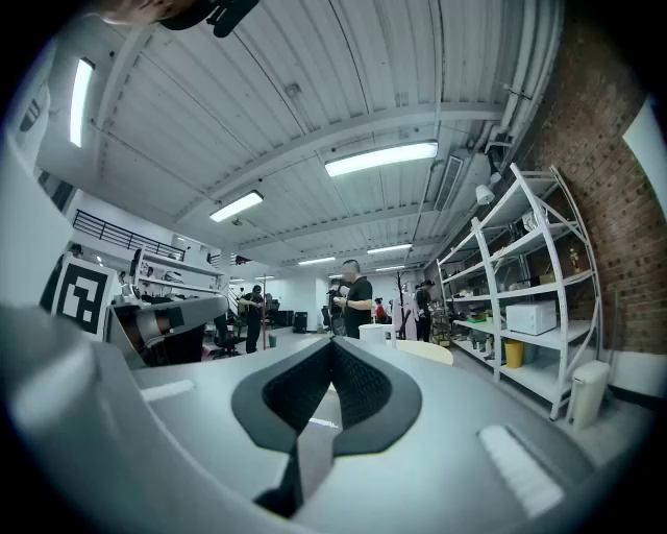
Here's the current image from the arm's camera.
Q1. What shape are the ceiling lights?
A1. They are long, narrow rectangles.

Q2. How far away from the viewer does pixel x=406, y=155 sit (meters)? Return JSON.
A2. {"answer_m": 1.39}

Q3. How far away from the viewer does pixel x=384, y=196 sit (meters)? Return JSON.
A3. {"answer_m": 2.68}

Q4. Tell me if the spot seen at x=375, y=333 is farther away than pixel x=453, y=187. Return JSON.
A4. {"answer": false}

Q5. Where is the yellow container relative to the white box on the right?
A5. The yellow container is on the shelf below the white box, a bit to its left.

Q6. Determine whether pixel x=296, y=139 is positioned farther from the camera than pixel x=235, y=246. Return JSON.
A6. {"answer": false}

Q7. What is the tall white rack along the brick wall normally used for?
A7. It's normally used for storing things on its shelves.

